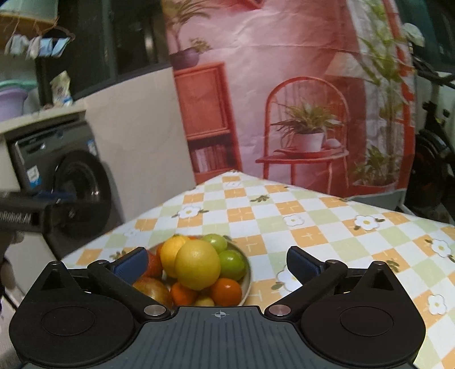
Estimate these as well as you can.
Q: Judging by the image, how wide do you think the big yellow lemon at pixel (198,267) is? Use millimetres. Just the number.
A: 54
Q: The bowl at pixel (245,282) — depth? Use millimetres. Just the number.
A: 260
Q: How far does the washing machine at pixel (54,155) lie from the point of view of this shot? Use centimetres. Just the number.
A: 78
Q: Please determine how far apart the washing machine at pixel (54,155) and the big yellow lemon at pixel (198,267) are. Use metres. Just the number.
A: 0.98
